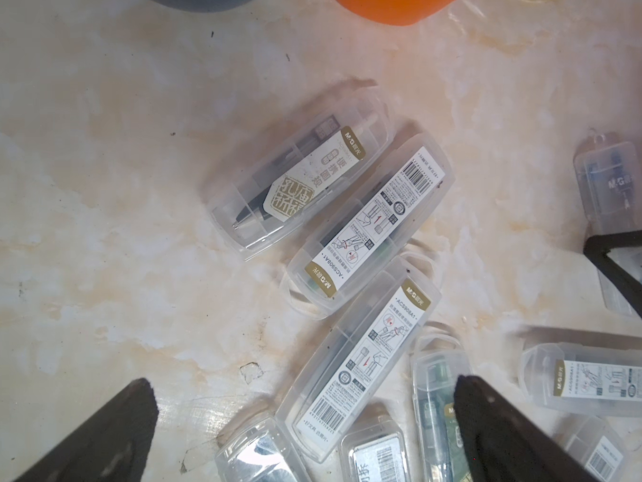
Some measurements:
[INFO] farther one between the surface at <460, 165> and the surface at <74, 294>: surface at <460, 165>
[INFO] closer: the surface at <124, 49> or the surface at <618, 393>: surface at <124, 49>
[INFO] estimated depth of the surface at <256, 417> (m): 0.21
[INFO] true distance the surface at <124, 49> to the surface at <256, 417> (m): 0.23
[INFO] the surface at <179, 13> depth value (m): 0.19
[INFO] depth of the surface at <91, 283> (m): 0.18
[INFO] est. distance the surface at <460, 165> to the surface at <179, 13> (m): 0.22
